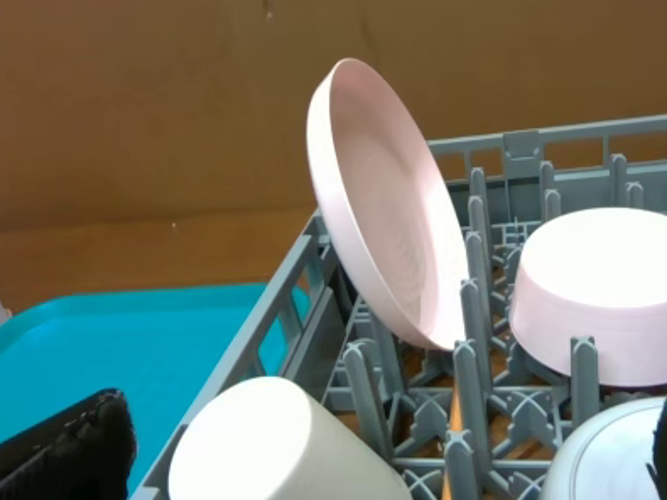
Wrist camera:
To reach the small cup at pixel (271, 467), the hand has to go left.
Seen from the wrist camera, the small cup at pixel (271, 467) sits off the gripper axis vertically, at 74 millimeters down.
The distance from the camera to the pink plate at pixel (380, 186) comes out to 356 millimeters.
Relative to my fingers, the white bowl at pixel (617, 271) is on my right.
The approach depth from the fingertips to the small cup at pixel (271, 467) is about 54 millimeters.
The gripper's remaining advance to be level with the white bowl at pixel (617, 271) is 166 millimeters.
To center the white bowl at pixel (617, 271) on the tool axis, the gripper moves 111 millimeters right and 66 millimeters down.
